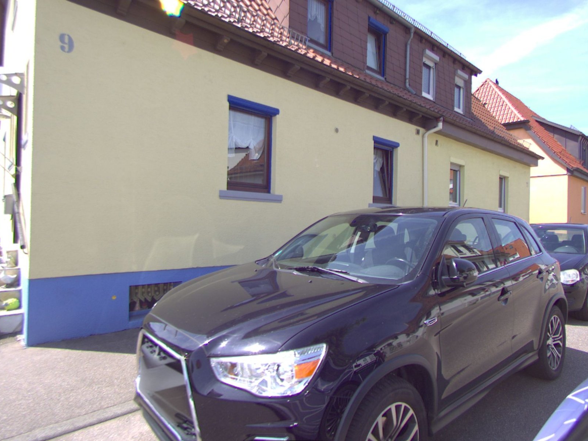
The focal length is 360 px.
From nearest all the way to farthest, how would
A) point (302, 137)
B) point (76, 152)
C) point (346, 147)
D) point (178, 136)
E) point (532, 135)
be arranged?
point (76, 152)
point (178, 136)
point (302, 137)
point (346, 147)
point (532, 135)

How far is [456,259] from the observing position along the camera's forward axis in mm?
4054

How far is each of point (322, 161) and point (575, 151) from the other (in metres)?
22.1

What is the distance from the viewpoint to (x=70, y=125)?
3990 mm

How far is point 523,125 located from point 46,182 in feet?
71.9

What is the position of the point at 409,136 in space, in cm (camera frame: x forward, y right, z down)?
(852, 269, -187)

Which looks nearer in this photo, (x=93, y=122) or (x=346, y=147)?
(x=93, y=122)

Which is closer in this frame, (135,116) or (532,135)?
(135,116)

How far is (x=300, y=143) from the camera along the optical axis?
6.26 meters

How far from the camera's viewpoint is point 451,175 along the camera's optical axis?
408 inches

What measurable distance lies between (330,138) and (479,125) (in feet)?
21.3

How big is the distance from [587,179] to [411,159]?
17762 millimetres

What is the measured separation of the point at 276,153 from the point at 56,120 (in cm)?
307

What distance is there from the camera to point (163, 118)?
184 inches

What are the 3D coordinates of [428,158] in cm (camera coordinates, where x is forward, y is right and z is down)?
(906, 331, -148)

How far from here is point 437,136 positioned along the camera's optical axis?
9336mm

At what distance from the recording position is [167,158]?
4730mm

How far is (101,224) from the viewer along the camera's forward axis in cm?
421

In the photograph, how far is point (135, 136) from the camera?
4.45 metres

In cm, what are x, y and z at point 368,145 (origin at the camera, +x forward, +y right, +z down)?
(748, 153, -147)

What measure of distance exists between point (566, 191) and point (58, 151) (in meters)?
21.4

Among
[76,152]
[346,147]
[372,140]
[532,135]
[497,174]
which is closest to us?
[76,152]

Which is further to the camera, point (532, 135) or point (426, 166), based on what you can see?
point (532, 135)
